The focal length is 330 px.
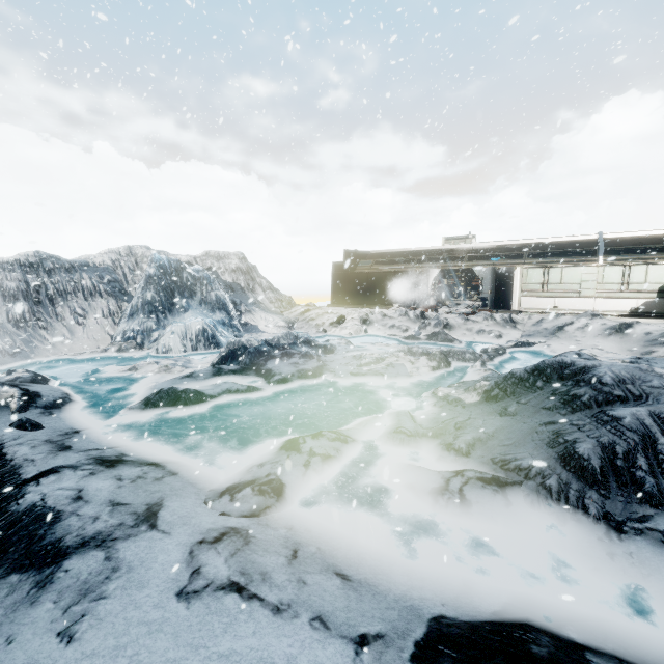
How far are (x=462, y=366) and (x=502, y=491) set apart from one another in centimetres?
787

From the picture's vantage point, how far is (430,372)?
1172 centimetres

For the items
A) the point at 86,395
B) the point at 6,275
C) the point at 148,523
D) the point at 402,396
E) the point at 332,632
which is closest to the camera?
the point at 332,632

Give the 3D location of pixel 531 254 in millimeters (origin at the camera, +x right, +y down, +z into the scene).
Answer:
(14842, -5744, 24672)

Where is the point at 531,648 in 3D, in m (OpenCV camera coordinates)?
(1.68, 2.66, 2.79)

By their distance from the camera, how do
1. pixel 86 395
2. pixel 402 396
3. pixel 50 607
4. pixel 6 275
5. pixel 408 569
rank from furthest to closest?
pixel 6 275, pixel 86 395, pixel 402 396, pixel 408 569, pixel 50 607

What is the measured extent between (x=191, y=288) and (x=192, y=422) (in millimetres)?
15141

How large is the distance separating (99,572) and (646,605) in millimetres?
5995

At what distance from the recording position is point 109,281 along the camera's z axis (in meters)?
20.9

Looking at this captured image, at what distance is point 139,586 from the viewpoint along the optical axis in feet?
11.2

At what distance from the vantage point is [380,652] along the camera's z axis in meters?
2.84

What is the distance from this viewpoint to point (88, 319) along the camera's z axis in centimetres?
1852

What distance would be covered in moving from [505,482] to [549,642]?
8.59ft

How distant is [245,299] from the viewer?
2472cm

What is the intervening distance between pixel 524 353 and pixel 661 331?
5363 mm

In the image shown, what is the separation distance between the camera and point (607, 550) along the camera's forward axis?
421 cm

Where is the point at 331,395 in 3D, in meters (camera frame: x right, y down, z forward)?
(-0.02, 2.00, 10.42)

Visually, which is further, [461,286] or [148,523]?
[461,286]

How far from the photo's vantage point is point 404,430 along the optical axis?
283 inches

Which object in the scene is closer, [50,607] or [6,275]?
[50,607]

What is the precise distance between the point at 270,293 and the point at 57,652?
24.6m

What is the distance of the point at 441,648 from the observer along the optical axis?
9.47 feet

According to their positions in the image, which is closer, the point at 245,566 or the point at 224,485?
the point at 245,566
